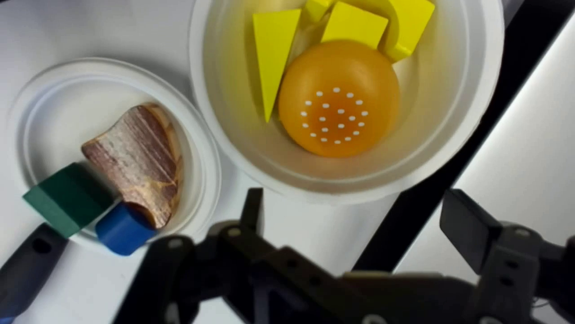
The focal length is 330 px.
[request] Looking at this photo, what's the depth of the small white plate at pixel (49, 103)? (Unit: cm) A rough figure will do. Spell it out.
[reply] twenty-two centimetres
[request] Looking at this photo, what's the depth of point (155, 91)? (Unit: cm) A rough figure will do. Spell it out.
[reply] twenty-one centimetres
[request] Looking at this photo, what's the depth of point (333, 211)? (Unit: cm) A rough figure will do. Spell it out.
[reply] twenty-six centimetres
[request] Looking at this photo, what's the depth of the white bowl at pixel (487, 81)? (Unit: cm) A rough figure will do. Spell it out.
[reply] eighteen centimetres
